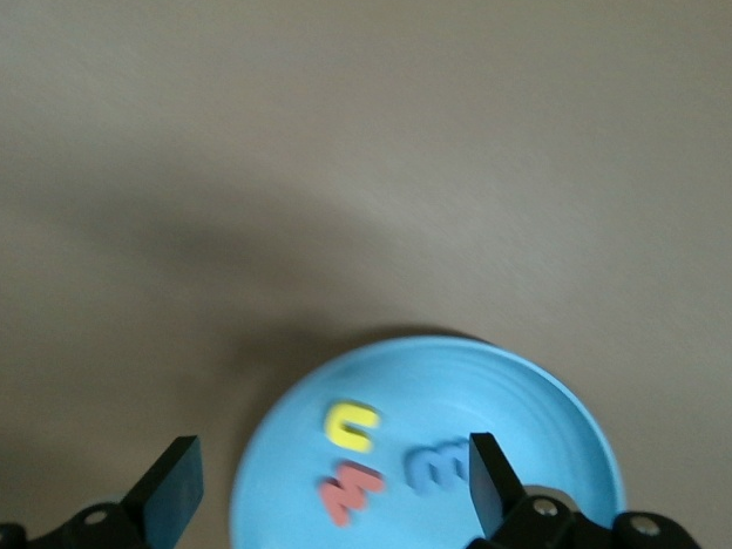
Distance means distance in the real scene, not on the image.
point-to-point distance point (36, 18)–point (392, 459): 286 mm
lens-to-point (460, 40) distance: 225 mm
point (207, 40) z-depth: 224 mm
